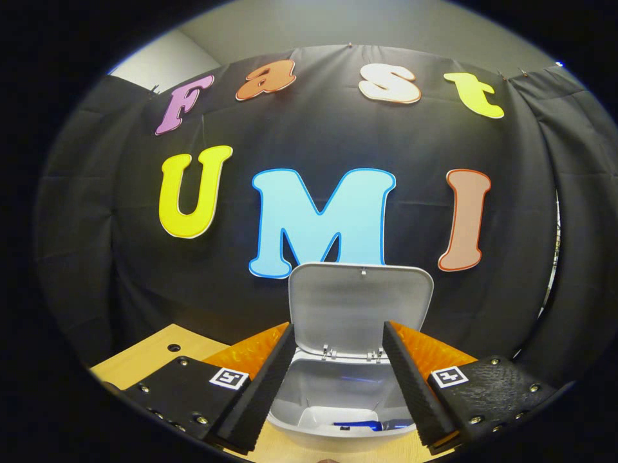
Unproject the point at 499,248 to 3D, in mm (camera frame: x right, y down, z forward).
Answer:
(522, 49, 378)

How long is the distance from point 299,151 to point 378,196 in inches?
9.05

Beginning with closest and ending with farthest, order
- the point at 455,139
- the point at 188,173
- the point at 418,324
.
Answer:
the point at 418,324 → the point at 455,139 → the point at 188,173

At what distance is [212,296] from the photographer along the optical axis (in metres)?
0.556

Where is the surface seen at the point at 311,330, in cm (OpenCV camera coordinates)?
(-0.1, 17.0, 27.6)

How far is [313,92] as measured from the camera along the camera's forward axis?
460 millimetres

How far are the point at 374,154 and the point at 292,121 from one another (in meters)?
0.242

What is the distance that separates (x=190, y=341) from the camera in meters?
0.588

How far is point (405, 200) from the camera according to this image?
1.370ft

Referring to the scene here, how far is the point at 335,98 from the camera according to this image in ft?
1.470

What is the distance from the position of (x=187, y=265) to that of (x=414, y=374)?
667mm

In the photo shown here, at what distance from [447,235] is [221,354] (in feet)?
1.648

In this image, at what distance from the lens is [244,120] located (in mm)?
501

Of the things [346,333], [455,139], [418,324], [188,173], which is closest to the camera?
[418,324]

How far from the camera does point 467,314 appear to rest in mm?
421

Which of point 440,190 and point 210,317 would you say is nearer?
point 440,190

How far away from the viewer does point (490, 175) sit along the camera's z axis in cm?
36.0

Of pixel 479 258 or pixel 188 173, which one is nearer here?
pixel 479 258

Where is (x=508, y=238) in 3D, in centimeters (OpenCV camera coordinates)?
(54.8, 1.7, 36.1)

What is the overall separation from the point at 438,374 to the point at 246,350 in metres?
0.104

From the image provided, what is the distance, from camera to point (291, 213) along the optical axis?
468 millimetres

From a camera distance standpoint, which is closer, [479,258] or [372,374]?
[372,374]

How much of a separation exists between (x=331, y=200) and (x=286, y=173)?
0.133m
